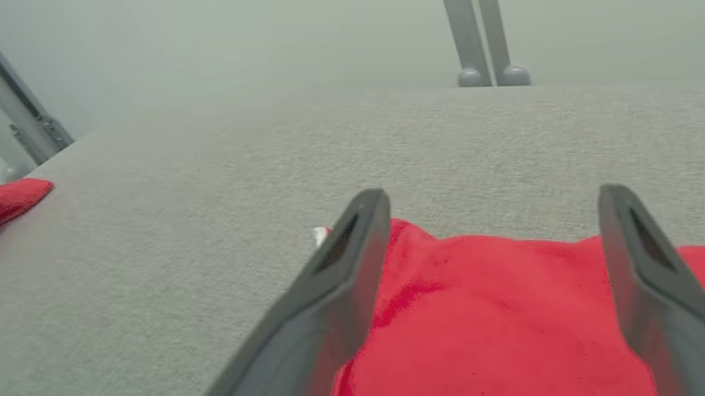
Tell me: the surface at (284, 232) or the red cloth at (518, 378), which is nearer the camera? The red cloth at (518, 378)
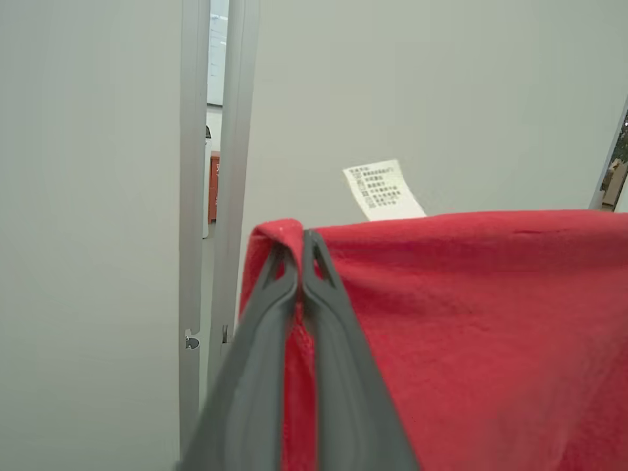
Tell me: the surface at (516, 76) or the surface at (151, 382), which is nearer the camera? The surface at (151, 382)
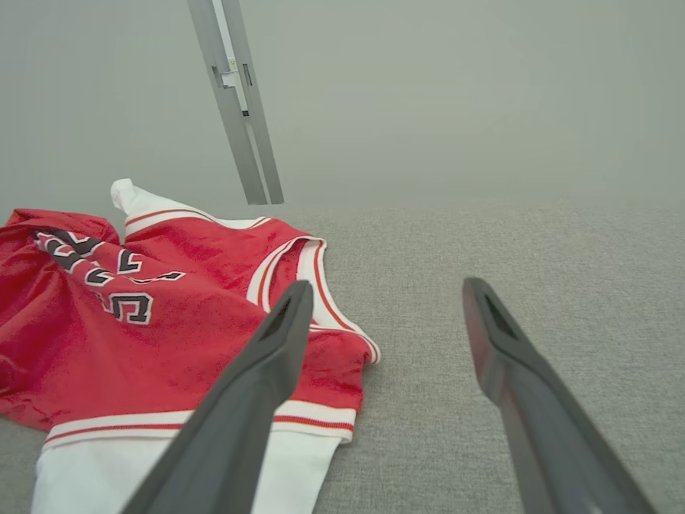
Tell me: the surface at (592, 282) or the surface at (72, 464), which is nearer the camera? The surface at (72, 464)
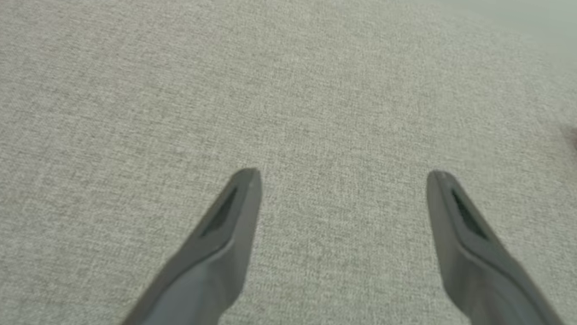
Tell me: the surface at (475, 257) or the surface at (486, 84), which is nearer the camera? The surface at (475, 257)
